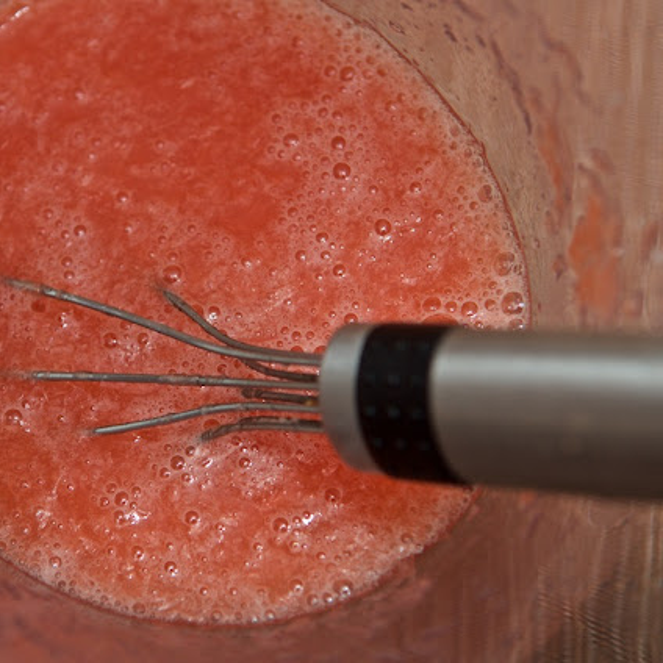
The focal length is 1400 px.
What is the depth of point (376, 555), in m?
0.287
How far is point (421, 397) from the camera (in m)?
0.206
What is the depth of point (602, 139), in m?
0.279
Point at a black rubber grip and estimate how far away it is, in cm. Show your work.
Pixel: (401, 402)
Edge pixels: (391, 326), (410, 477)
Size in pixels = √((410 − 391)² + (477 − 326)²) = 152 px
True size ≈ 2.3 cm
Distance = focal length × true size ÷ size in pixels = 1400 × 2.3 ÷ 152 = 21.2 cm
